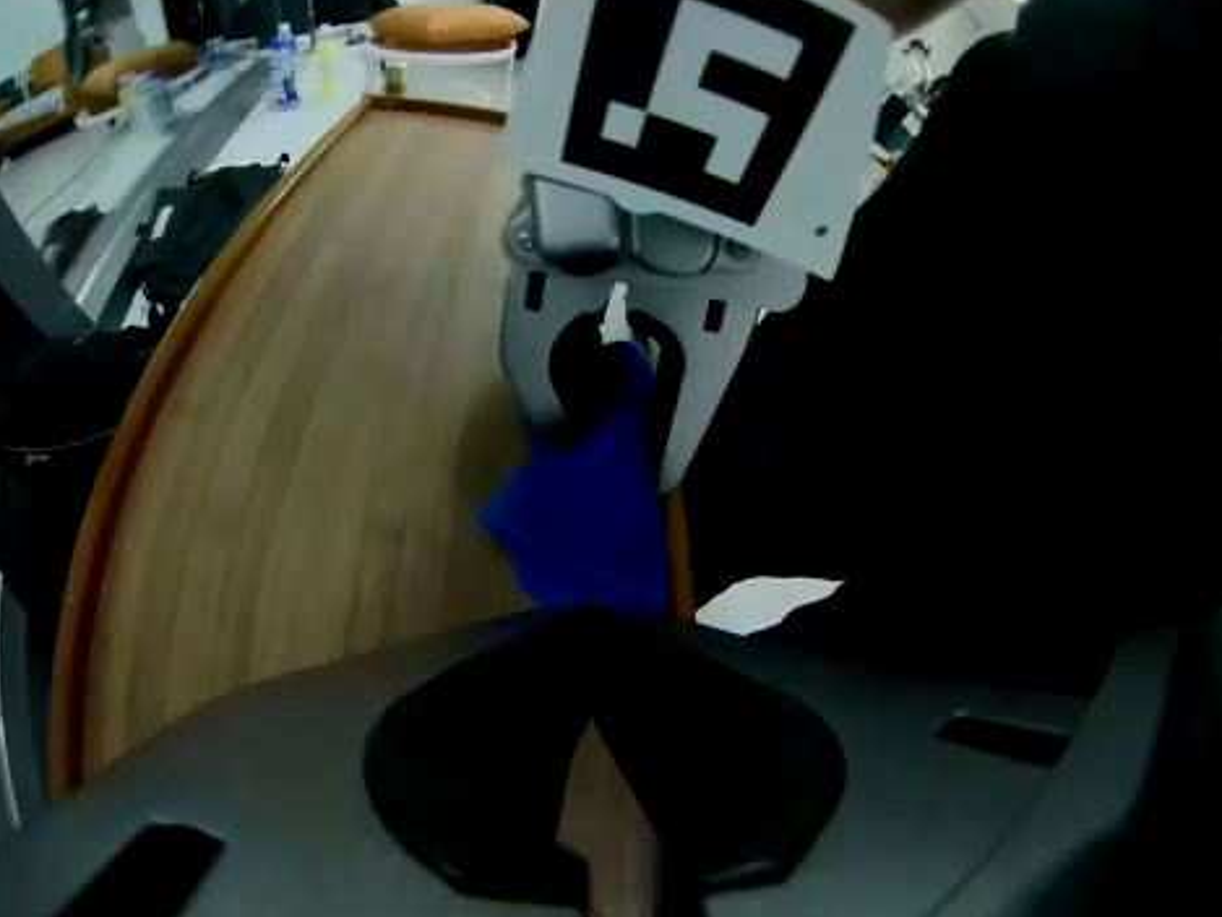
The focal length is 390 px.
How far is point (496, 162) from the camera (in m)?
0.326
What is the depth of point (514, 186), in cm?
31.5
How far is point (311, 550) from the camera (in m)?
0.152
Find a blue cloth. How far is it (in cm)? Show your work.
Position in the image: (582, 524)
Edges: (499, 490), (655, 478)
Apparent size = sqrt((655 - 499)^2 + (490 - 478)^2) = 156 px
Real size ≈ 6.3 cm
Distance = focal length * real size / apparent size = 390 * 6.3 / 156 = 15.8 cm
